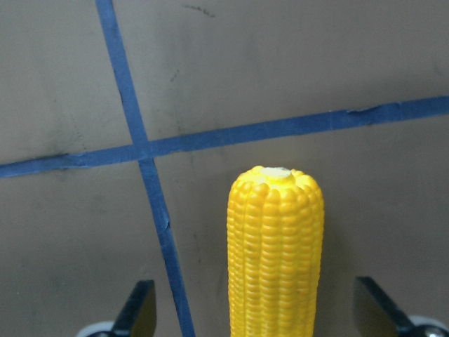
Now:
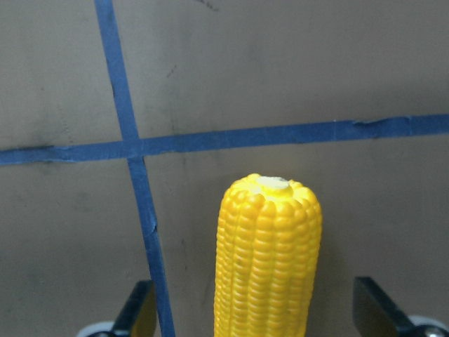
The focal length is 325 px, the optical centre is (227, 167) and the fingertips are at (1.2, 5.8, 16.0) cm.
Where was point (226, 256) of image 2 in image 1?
[237, 244]
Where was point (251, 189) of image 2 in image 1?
[256, 179]
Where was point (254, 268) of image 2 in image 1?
[263, 252]
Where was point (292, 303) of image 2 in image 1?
[301, 283]
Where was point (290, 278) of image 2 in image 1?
[298, 259]
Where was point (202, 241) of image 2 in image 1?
[213, 233]
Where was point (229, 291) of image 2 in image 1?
[242, 276]
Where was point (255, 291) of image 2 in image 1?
[266, 273]
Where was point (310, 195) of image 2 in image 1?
[311, 182]
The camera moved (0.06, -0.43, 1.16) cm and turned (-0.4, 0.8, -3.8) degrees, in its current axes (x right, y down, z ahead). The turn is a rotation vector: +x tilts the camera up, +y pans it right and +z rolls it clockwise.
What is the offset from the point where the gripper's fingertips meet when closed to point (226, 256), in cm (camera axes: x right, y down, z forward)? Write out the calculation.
Same point in image 1: (237, 244)
Lens distortion: small
Without the rotation = (237, 244) rotated by (0.4, -0.8, 3.8) degrees = (227, 242)
Parallax in y = 242 − 256 = -14 px
Pixels from centre = 242 − 167 = 75 px
Depth = (focal length × move down − pixels from centre × move ahead) / parallax = (325 × (-0.43) − 75 × 1.16) / (-14) = (-139.75 − 87) / (-14) = -226.75 / (-14) = 16.2 cm
Right of the camera = (x − centre x) × depth / focal length = (226 − 227) × 16.2 / 325 = 0.0 cm
Down from the camera = (y − centre y) × depth / focal length = (256 − 167) × 16.2 / 325 = 4.4 cm
From the fingertips = (right, down, depth) − fingertips = (0.0, 4.4, 16.2) − (1.2, 5.8, 16.0) = (-1.2, -1.4, 0.2) cm
Between the fingers? maybe
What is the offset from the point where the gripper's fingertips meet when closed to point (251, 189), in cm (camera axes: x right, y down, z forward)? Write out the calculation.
Same point in image 1: (256, 179)
Lens distortion: small
Without the rotation = (256, 179) rotated by (0.4, -0.8, 3.8) degrees = (251, 178)
Parallax in y = 178 − 189 = -11 px
Pixels from centre = 178 − 167 = 11 px
Depth = (focal length × move down − pixels from centre × move ahead) / parallax = (325 × (-0.43) − 11 × 1.16) / (-11) = (-139.75 − 12.76) / (-11) = -152.51 / (-11) = 13.9 cm
Right of the camera = (x − centre x) × depth / focal length = (251 − 227) × 13.9 / 325 = 1.0 cm
Down from the camera = (y − centre y) × depth / focal length = (189 − 167) × 13.9 / 325 = 0.9 cm
From the fingertips = (right, down, depth) − fingertips = (1.0, 0.9, 13.9) − (1.2, 5.8, 16.0) = (-0.2, -4.9, -2.1) cm
Between the fingers? no
